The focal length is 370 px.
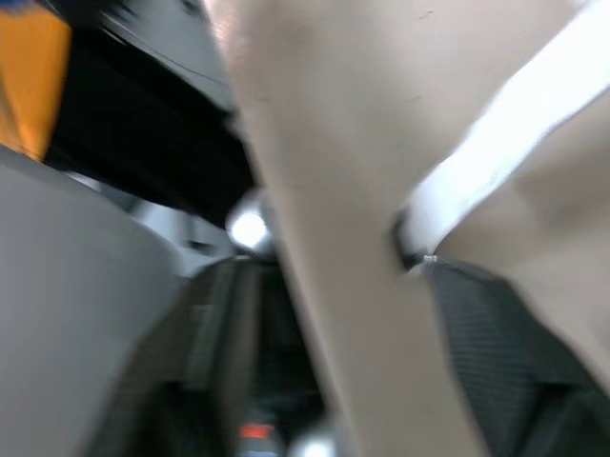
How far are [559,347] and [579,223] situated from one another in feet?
0.189

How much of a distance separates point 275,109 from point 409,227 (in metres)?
0.122

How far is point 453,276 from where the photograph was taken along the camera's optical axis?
0.086 m

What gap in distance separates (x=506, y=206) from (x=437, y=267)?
0.124 feet

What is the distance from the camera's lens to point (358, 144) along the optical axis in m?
0.169

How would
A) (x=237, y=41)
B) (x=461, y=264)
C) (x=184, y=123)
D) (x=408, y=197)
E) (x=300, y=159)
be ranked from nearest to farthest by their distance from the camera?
(x=461, y=264) → (x=408, y=197) → (x=300, y=159) → (x=237, y=41) → (x=184, y=123)

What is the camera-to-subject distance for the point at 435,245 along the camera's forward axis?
12.2cm

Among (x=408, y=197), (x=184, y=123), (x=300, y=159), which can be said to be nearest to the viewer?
(x=408, y=197)

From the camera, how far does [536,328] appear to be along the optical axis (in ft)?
0.223

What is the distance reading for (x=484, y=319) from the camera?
0.072 metres

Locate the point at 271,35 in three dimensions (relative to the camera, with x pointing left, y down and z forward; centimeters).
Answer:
(2.2, -12.5, 23.8)

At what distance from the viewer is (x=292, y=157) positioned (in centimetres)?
19.8

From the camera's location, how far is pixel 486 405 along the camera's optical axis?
70mm

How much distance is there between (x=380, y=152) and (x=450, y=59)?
45 mm

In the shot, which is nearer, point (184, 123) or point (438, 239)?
point (438, 239)

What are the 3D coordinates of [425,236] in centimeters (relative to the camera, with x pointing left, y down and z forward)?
(-4.0, 0.2, 12.5)

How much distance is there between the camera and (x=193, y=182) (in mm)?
850

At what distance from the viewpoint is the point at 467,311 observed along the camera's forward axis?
7.8 cm

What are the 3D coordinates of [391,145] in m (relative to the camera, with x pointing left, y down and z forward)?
(-0.036, -0.035, 0.155)

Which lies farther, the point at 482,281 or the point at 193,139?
the point at 193,139

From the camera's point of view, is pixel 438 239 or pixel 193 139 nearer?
pixel 438 239

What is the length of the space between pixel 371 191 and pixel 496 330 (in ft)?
0.308

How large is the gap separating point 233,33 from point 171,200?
0.625 meters
